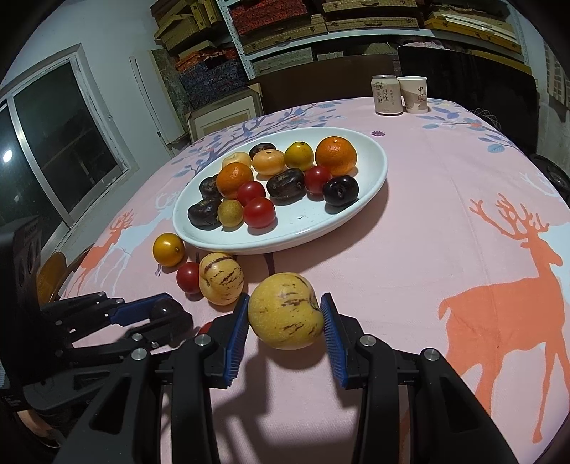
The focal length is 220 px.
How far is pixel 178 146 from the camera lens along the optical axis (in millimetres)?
1418

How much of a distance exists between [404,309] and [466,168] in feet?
0.693

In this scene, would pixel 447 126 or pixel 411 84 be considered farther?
pixel 411 84

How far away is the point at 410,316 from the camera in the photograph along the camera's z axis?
119mm

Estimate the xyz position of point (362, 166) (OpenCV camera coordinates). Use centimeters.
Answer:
(8.7, -8.7, 23.0)

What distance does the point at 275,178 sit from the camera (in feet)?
0.735

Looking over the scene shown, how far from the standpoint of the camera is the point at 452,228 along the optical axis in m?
0.149

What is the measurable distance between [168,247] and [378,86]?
473mm

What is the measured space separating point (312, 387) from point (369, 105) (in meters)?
0.583

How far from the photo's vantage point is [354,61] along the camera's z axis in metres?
0.860

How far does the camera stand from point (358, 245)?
17.2 centimetres

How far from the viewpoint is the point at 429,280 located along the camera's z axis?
0.130 metres

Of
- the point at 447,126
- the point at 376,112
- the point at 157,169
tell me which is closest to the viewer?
the point at 447,126

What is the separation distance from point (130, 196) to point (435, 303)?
1550 millimetres

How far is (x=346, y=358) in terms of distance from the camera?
0.070m

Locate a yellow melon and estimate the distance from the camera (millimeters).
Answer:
(285, 311), 96 millimeters

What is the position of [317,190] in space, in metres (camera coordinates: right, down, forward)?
(0.030, -0.051, 0.207)
